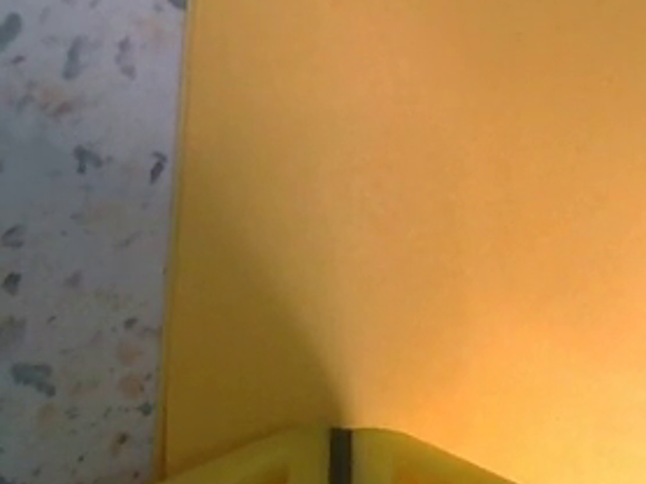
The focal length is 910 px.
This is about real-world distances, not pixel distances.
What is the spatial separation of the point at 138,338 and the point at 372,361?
0.03 meters

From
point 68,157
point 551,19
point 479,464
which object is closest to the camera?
point 68,157

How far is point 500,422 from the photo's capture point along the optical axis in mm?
111

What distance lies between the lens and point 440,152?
8.7cm

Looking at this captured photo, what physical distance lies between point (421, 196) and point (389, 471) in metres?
0.03

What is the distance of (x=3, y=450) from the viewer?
0.07m

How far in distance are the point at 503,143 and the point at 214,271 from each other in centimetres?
3.3

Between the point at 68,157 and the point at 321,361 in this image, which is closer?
the point at 68,157

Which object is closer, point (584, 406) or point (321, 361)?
point (321, 361)

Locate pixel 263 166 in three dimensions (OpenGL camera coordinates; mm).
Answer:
(-5, 6, -77)

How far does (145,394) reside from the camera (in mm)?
81

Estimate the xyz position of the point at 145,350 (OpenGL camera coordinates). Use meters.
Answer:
(-0.015, -0.009, -0.079)

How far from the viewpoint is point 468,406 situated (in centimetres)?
10.6

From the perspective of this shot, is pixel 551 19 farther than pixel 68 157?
Yes

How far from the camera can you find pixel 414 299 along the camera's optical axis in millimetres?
93

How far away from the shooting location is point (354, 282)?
8.7 cm

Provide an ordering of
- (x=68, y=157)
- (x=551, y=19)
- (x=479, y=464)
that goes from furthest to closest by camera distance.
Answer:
1. (x=479, y=464)
2. (x=551, y=19)
3. (x=68, y=157)

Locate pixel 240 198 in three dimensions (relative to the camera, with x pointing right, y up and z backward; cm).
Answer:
(-0.7, 0.4, -7.7)

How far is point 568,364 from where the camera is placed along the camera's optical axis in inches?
4.51

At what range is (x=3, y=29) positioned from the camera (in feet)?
0.20

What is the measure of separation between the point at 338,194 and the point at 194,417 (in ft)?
0.08
